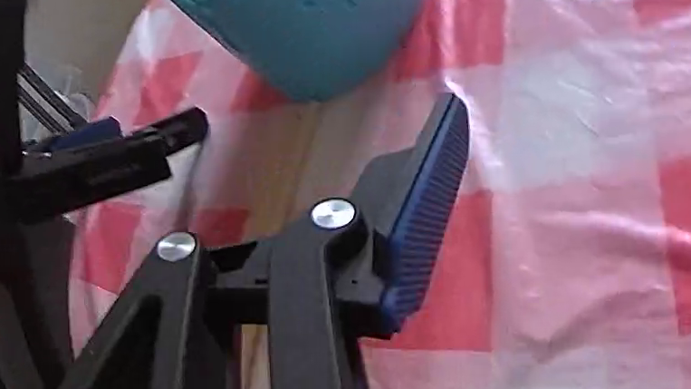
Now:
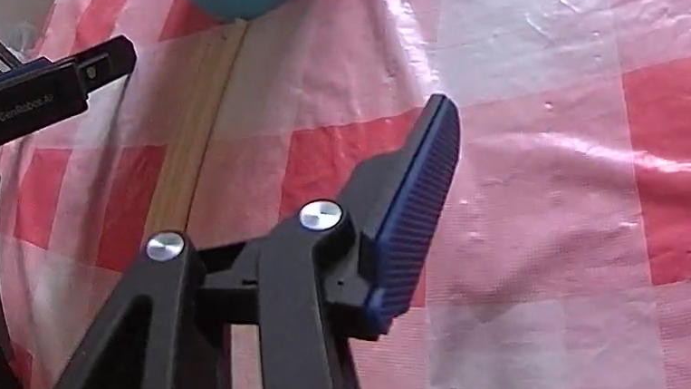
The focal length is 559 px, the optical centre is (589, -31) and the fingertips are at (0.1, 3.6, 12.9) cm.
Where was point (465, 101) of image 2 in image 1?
[526, 184]
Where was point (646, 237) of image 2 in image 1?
[674, 296]
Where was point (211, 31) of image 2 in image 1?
[285, 109]
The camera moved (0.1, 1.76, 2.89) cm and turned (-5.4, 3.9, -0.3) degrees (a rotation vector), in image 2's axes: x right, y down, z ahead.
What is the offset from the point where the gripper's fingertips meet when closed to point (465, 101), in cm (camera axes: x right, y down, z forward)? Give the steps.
Match in image 1: (526, 184)
Lens distortion: too large to triangulate
Estimated depth ≈ 15.0 cm
Right of the camera ≈ -3.4 cm
Down from the camera ≈ 3.7 cm
Offset = (right, down, depth) - fingertips = (-3.4, 3.7, 15.0) - (0.1, 3.6, 12.9) = (-3.5, 0.1, 2.1) cm
Would closing now pinch that exact spot? no
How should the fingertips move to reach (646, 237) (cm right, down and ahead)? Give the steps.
Match in image 1: (674, 296)
Lens distortion: too large to triangulate
Estimated depth ≈ 11.3 cm
Right of the camera ≈ 1.2 cm
Down from the camera ≈ 5.9 cm
Offset = (right, down, depth) - fingertips = (1.2, 5.9, 11.3) - (0.1, 3.6, 12.9) = (1.1, 2.3, -1.6) cm
Would closing now pinch that exact spot? maybe
